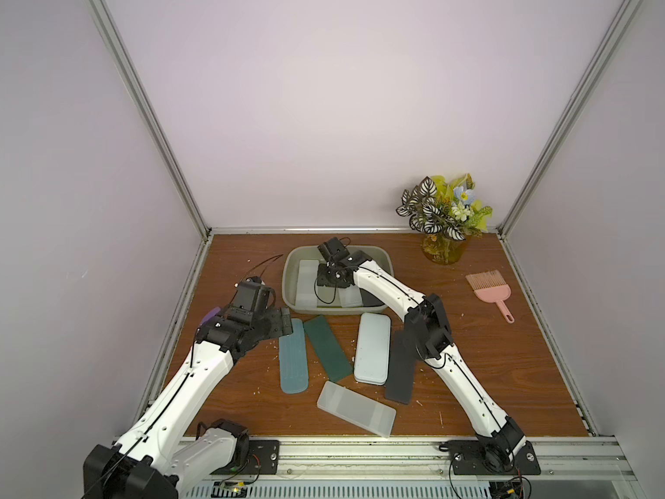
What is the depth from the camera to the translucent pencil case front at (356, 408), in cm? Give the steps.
True size ~ 20.2 cm
Edge pixels: (319, 392), (393, 425)
Size in the image = sqrt((393 - 319)**2 + (425 - 392)**2) = 81 px
Focal length ~ 320 px
Depth = focal length * true size / size in the image = 320 * 20.2 / 81 = 79.8 cm
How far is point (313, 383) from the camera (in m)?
0.864
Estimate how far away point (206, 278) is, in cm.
111.0
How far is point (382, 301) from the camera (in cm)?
74.6
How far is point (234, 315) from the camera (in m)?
0.606
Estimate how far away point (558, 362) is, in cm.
94.6
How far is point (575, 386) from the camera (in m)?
0.905
